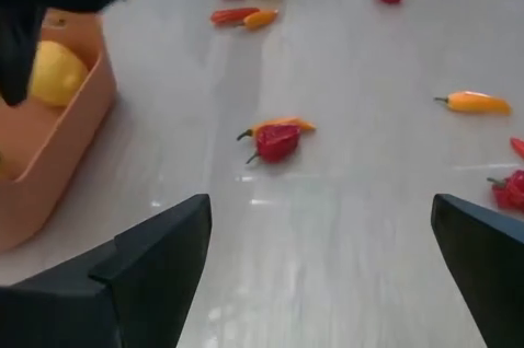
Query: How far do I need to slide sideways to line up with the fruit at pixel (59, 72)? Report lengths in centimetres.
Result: left 20.0
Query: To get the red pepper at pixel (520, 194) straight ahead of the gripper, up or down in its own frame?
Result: down
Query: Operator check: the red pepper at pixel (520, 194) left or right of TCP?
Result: right
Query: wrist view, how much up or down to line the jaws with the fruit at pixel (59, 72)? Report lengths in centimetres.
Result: up 2.0
